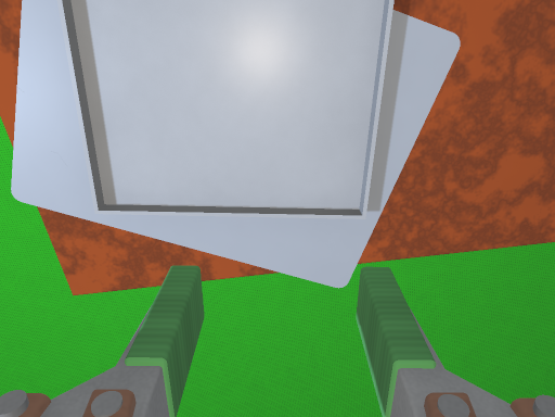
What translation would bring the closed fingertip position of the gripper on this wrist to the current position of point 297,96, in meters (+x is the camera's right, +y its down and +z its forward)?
(0.016, -0.115, 0.216)

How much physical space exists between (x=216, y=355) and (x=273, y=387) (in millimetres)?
297

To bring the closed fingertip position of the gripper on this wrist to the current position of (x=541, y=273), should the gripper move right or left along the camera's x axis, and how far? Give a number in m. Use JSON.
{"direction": "right", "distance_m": 0.989}

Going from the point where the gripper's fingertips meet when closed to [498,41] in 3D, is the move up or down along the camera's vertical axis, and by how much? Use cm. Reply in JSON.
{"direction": "up", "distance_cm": 15.4}

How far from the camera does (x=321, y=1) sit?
0.293 metres

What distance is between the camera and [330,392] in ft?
5.567

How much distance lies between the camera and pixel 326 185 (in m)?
0.352

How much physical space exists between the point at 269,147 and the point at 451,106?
0.157 m

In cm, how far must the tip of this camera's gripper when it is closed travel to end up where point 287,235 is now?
27.1

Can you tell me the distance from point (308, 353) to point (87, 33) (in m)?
1.522

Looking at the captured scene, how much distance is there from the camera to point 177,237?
37.5cm

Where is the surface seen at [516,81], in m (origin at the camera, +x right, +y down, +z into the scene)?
(0.197, -0.104, 0.321)

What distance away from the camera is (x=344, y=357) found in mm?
1618

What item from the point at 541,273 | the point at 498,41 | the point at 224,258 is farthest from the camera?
the point at 541,273

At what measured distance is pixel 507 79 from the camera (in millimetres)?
320

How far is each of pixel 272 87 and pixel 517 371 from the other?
186.9cm

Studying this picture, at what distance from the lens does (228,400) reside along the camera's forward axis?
1708 millimetres

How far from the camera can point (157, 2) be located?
292mm

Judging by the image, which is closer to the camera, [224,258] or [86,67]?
[86,67]

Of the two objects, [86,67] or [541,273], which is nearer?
[86,67]

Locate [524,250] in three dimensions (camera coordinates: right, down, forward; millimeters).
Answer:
(899, 152, 1421)

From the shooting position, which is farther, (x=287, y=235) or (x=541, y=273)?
(x=541, y=273)

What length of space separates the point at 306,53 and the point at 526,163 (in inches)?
8.68

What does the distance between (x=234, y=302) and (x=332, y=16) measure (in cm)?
132.1

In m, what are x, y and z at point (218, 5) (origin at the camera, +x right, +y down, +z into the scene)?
(-0.044, -0.152, 0.293)

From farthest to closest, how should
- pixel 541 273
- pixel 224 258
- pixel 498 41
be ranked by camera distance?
pixel 541 273
pixel 224 258
pixel 498 41

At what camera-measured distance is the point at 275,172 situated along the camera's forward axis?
0.347 meters
